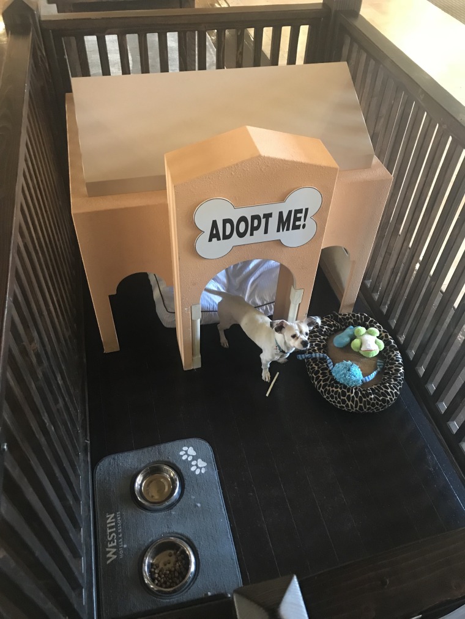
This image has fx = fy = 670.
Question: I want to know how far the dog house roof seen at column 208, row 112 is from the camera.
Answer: 7.3 ft

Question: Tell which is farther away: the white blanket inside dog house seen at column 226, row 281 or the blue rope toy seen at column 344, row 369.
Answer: the white blanket inside dog house

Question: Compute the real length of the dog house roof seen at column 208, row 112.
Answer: 3.0 ft

